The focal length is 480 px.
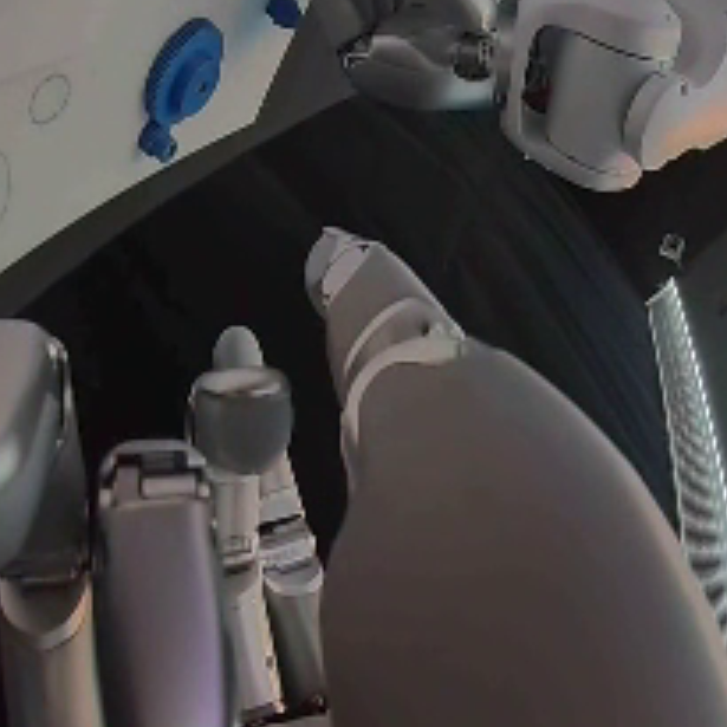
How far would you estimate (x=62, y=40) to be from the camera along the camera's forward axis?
172mm

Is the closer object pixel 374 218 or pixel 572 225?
pixel 374 218

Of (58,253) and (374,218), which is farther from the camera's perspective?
(374,218)

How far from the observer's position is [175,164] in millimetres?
373

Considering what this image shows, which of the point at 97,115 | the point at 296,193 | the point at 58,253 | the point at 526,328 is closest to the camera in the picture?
the point at 97,115

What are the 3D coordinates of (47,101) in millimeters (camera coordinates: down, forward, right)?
(-105, 192, -151)

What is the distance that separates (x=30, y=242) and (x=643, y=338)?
2.822 metres

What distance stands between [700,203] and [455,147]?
71.85 inches

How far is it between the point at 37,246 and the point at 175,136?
4.97 inches

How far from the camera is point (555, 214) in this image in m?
2.223

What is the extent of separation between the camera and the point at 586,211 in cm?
274.1

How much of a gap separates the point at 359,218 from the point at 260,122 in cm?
65.9

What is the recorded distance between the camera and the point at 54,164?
22.6 centimetres

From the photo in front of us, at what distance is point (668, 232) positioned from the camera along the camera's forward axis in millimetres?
2589

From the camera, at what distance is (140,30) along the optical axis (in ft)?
0.726

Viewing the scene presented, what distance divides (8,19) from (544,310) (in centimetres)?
169.0

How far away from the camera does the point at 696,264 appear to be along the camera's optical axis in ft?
8.241

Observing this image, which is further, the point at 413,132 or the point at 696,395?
the point at 696,395

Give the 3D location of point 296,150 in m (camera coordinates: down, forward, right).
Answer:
(-0.397, 1.073, -0.155)

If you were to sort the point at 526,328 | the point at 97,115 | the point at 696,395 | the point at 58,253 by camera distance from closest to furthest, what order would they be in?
the point at 97,115, the point at 58,253, the point at 526,328, the point at 696,395

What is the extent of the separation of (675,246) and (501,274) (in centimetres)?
187.7

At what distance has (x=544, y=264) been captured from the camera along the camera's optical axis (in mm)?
1831

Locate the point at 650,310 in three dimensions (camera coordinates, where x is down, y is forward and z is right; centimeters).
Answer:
(-30.3, 268.3, 178.9)
